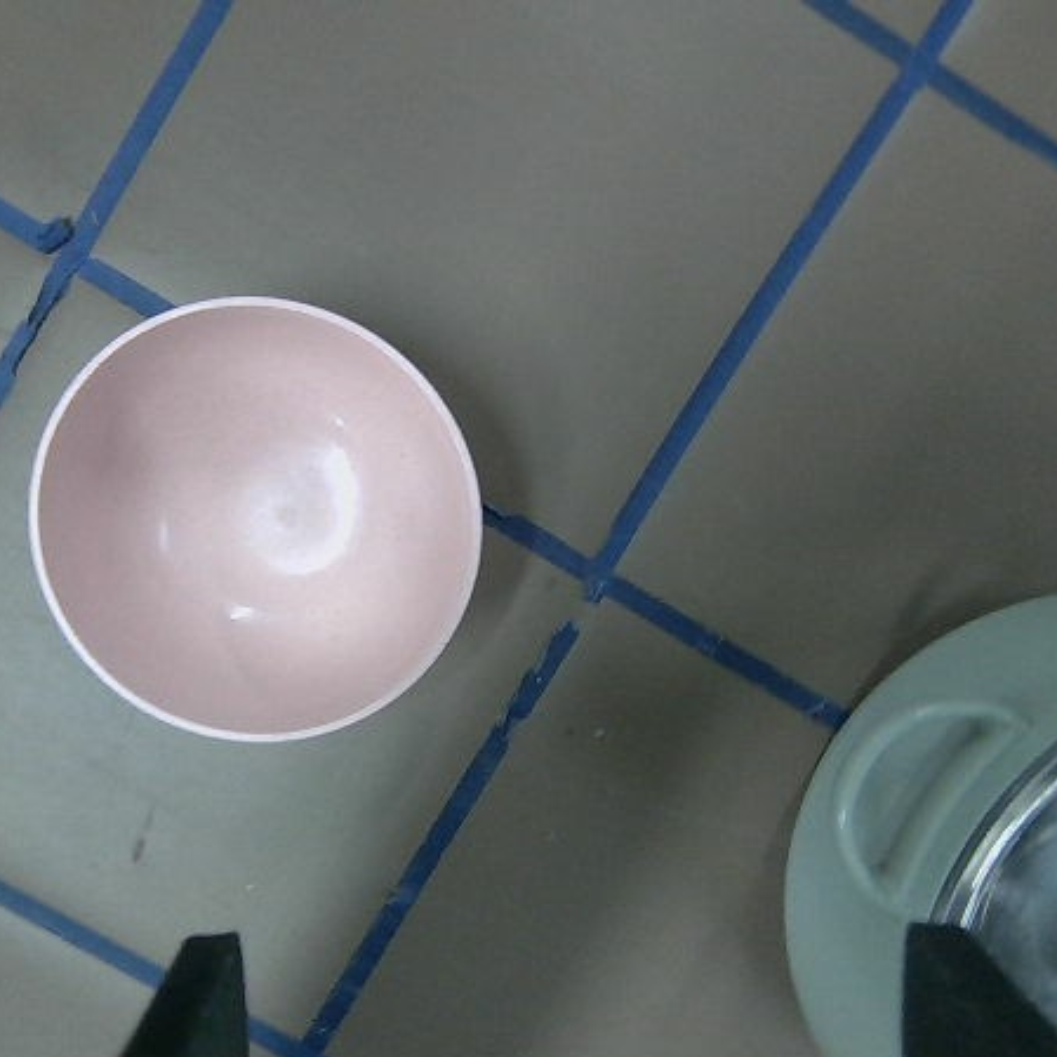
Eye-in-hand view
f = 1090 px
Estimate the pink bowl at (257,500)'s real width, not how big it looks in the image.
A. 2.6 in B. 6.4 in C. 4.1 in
B
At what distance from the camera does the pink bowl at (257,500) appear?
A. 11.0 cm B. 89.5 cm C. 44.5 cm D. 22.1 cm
C
